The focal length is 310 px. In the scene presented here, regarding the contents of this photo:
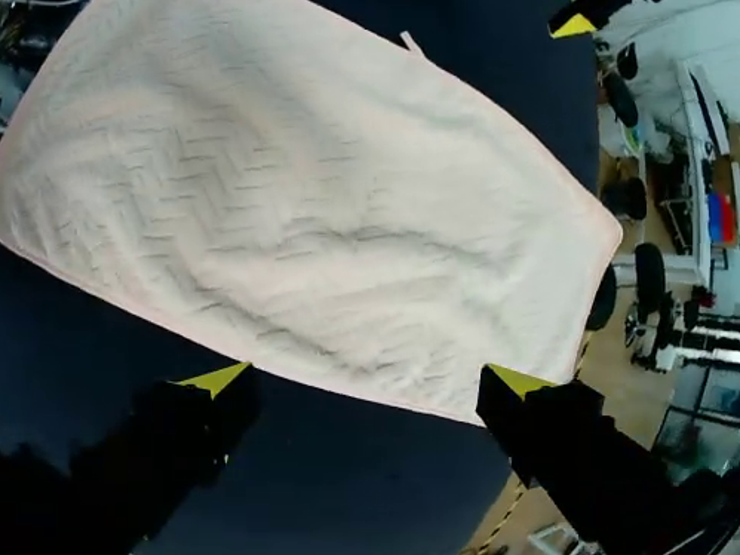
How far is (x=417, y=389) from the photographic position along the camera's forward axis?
0.901 feet

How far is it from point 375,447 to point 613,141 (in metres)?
2.043

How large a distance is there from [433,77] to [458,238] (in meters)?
0.164

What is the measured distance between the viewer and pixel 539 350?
32.7 cm

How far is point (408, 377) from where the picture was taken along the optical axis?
0.271 m

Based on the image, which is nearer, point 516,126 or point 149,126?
point 149,126

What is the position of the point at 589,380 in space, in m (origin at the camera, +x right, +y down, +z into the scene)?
(1.354, 0.657, 1.512)

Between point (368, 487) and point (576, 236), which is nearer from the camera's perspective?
point (368, 487)

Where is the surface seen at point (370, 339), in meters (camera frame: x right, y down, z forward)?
(0.000, 0.051, 0.257)

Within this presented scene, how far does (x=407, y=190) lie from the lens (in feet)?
0.852

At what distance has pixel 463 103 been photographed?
0.271m

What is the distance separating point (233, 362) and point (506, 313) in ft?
0.864

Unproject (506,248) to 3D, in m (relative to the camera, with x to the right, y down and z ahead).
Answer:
(0.141, -0.029, 0.301)

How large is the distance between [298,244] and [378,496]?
26.6cm

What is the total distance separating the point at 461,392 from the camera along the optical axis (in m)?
0.292

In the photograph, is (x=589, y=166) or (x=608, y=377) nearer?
(x=589, y=166)

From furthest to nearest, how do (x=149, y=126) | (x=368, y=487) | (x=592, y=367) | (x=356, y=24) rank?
(x=592, y=367)
(x=368, y=487)
(x=356, y=24)
(x=149, y=126)

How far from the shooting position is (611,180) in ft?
4.744

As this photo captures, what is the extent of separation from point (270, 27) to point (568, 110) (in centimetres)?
39.7

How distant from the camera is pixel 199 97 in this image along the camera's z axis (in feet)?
0.639

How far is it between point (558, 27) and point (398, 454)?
1.296 feet

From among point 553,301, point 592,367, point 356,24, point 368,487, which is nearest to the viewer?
point 356,24

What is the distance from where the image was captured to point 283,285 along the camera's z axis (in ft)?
0.750
